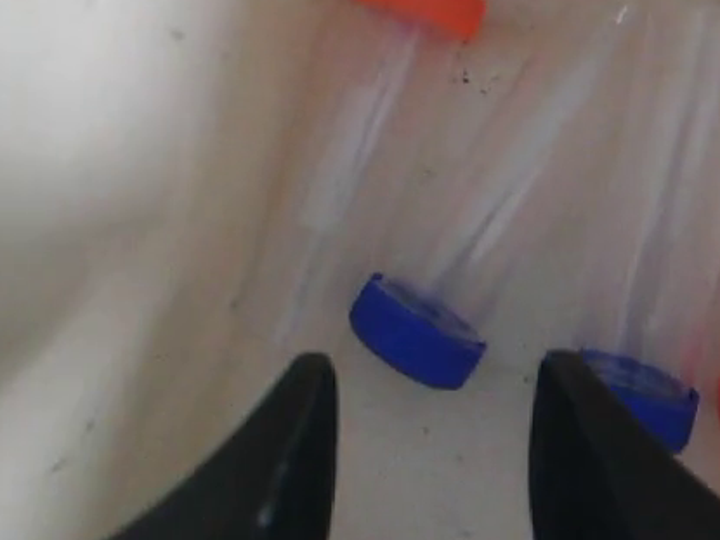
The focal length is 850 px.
Suppose you drive the end effector forward by 20 cm. Would you still come up short of the blue cap at (x=661, y=389)? (Y/N) N
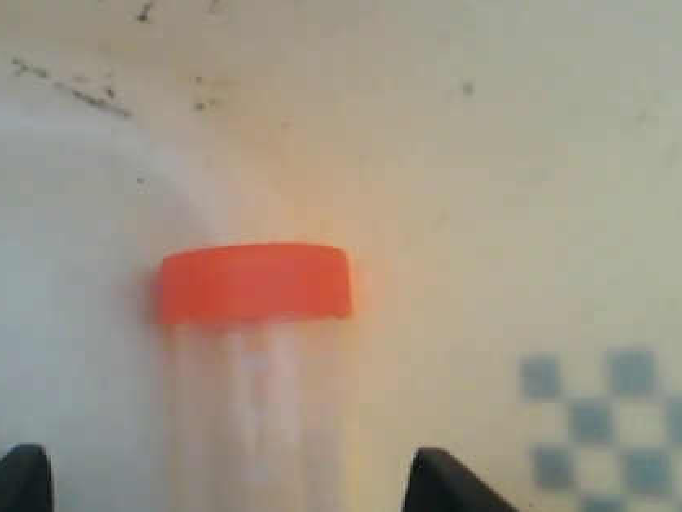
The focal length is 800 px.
Suppose you drive the end effector forward by 0.9 cm. Would you still come up short of the wall-hugging tube? (Y/N) Y
